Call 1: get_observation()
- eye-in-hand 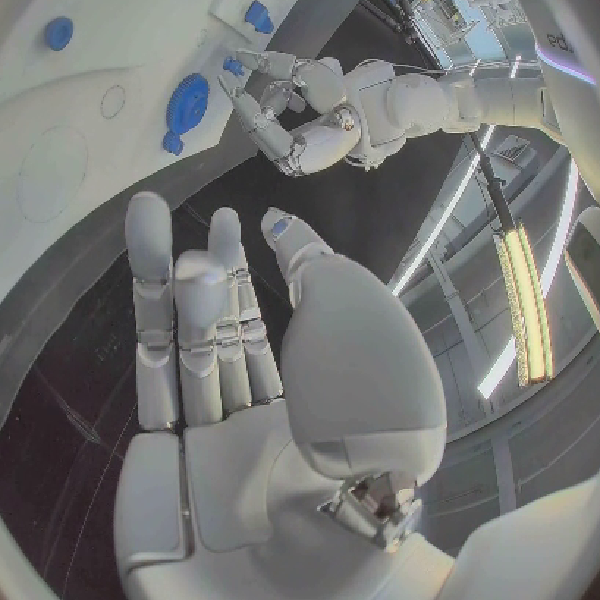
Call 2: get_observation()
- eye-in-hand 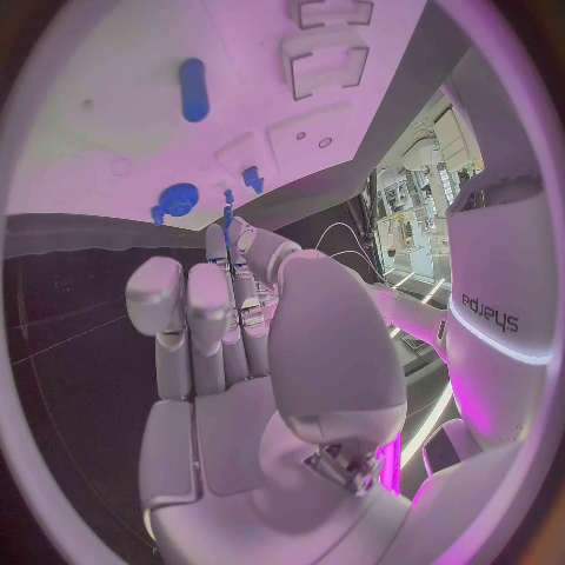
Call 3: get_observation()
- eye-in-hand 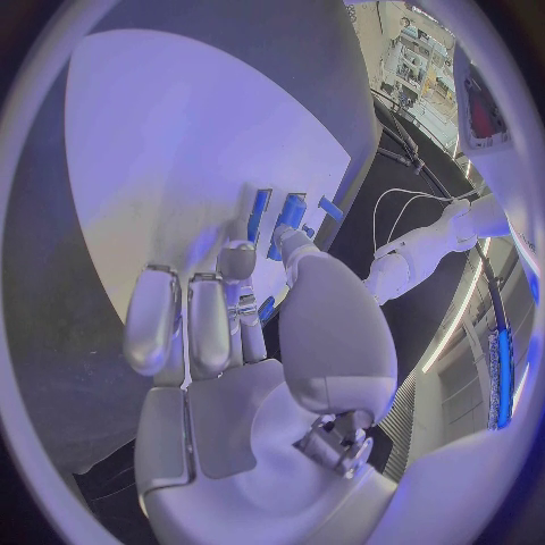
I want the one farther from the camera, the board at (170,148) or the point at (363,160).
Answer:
The point at (363,160) sits farther back.
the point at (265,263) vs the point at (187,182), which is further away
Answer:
It's the point at (265,263).
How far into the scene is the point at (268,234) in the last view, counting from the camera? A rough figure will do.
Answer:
Roughly 0.18 meters from the viewpoint.
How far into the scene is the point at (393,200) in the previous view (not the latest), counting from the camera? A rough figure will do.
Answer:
2.51 meters, roughly.
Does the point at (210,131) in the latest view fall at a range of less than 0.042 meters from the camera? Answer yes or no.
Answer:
No
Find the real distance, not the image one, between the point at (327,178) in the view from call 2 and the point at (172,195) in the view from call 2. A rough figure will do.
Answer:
Looks like 0.34 meters.
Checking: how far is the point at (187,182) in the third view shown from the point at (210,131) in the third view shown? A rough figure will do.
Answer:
roughly 0.03 meters
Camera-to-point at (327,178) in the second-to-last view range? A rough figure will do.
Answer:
Around 0.36 meters.
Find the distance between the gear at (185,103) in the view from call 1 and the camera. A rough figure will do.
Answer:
The camera is 0.15 meters from the gear at (185,103) in the view from call 1.
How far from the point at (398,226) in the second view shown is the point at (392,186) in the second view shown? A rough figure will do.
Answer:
I'd say 0.70 meters.
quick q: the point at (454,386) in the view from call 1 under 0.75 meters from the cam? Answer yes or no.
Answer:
No
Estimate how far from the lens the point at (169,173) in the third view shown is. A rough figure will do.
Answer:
0.07 meters or so.
